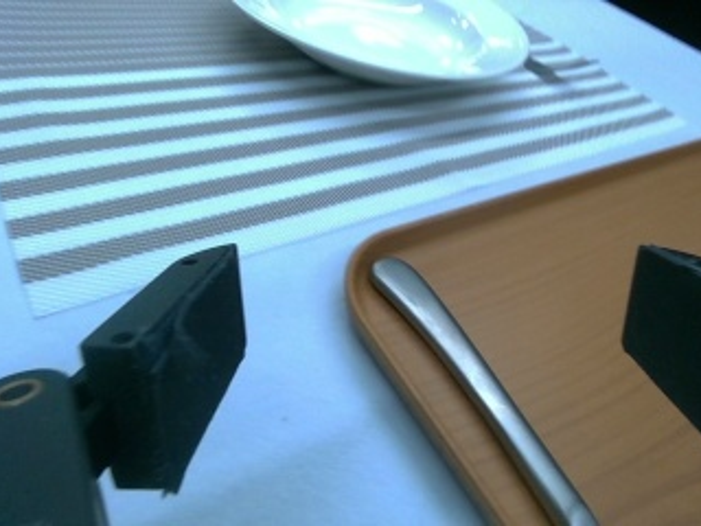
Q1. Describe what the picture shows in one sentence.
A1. Two dark gripper fingers frame a white tabletop where a silver utensil handle lies in a brown tray, with a shiny white dish on a grey and white striped placemat behind it.

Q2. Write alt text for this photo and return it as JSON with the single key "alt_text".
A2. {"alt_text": "Dark gripper fingers above a table with a metal utensil in a brown tray and a white dish on a striped placemat"}

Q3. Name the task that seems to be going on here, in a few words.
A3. Handling tableware, perhaps setting or clearing a table

Q4. How far from the camera would you say the tray near (631, 220) is in centimetres? Return JSON.
A4. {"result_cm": 25.0}

Q5. How far does the camera sit from the spot near (469, 371) in centimetres? Return JSON.
A5. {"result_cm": 16.0}

Q6. Could you work out the distance between the spot near (469, 371) and the spot at pixel (314, 435) in centimetres? Return JSON.
A6. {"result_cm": 5.6}

